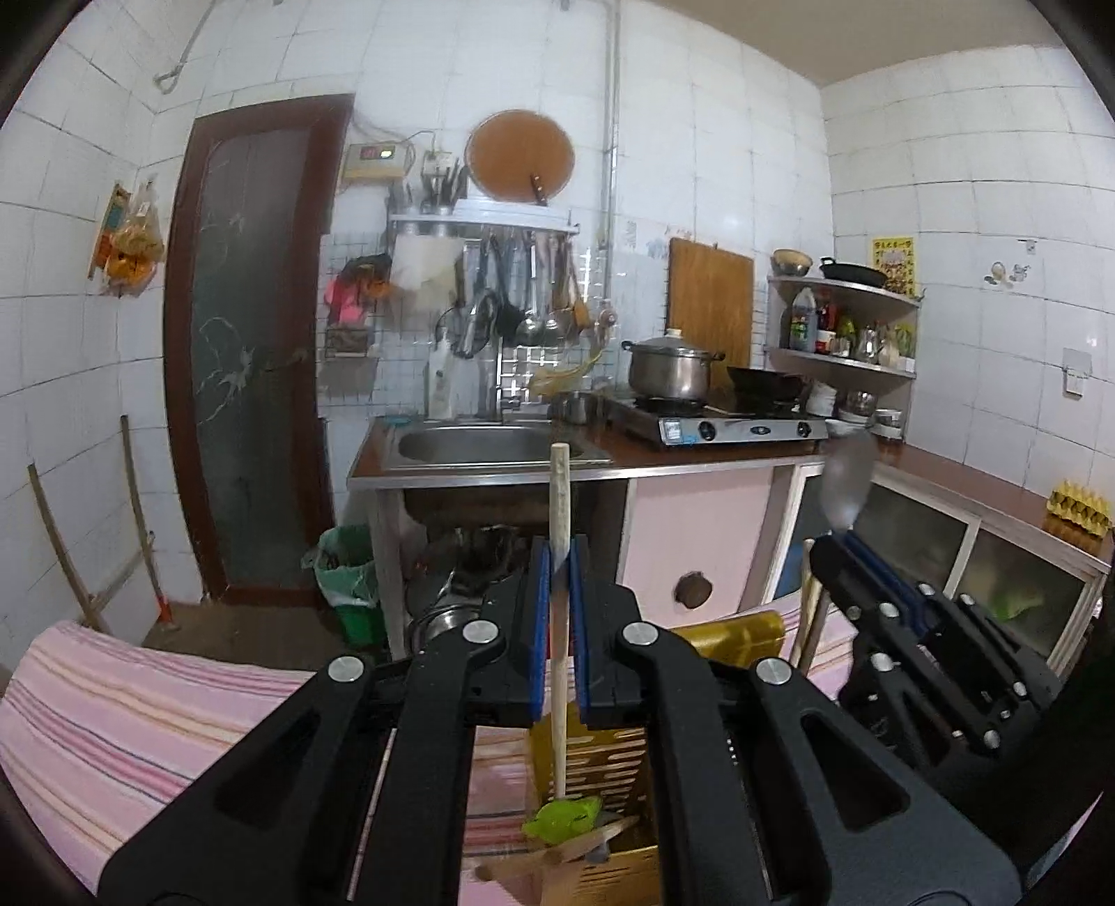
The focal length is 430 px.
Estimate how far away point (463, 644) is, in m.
0.075
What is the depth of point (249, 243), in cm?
103.8
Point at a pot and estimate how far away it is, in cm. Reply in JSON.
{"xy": [670, 370], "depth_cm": 114.7}
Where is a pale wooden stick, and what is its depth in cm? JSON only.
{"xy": [558, 502], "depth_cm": 12.8}
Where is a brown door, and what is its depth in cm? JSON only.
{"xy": [244, 349], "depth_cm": 113.2}
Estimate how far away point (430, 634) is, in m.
1.077
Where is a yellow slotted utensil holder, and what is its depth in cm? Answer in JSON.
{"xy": [614, 767], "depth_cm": 17.9}
